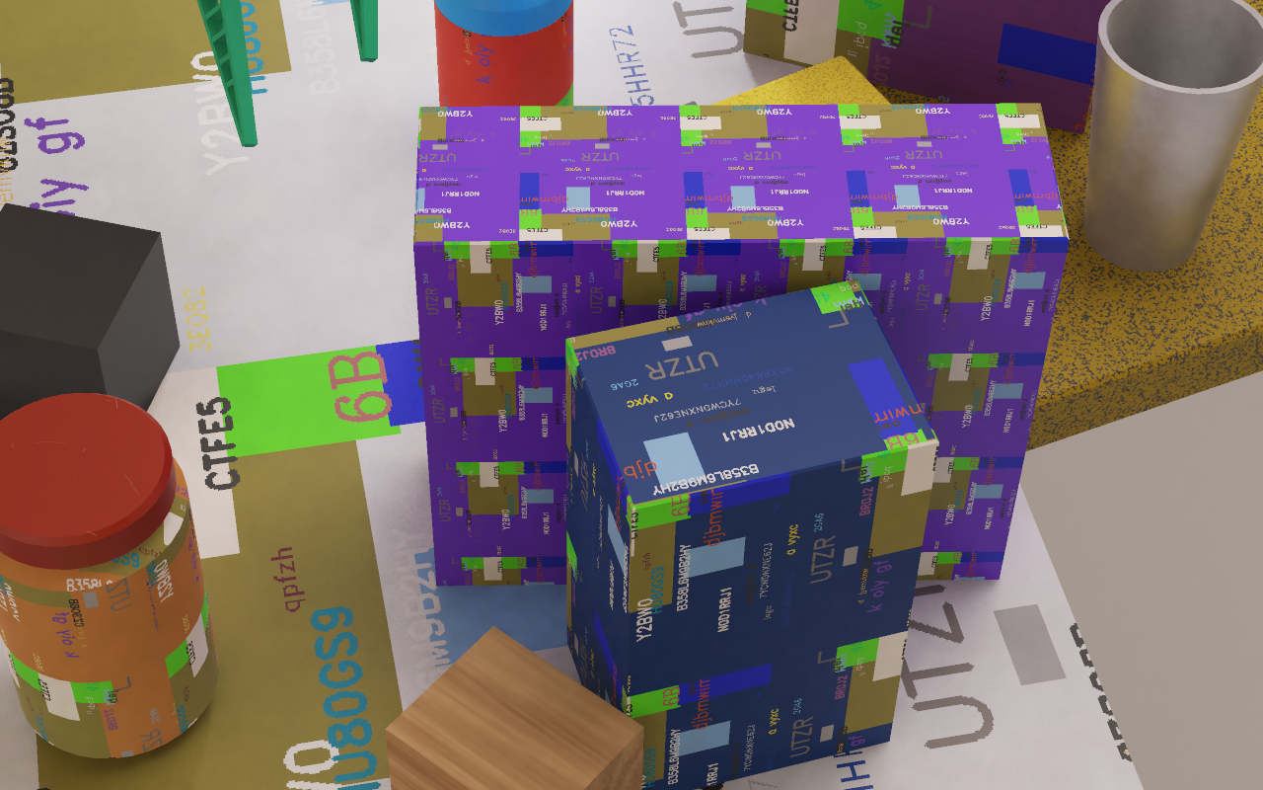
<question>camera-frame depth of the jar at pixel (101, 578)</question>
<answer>Somewhere near 29.3in.</answer>
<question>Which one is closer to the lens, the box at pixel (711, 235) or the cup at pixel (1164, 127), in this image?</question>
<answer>The nearer one is the box.</answer>
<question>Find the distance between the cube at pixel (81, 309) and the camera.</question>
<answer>34.3in.</answer>
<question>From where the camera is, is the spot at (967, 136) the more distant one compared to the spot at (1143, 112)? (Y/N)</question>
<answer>N</answer>
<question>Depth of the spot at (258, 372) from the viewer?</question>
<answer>About 36.8in from the camera.</answer>
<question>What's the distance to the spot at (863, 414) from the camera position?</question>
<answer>Close to 28.3in.</answer>
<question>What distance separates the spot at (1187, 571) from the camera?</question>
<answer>Its depth is about 81.7in.</answer>
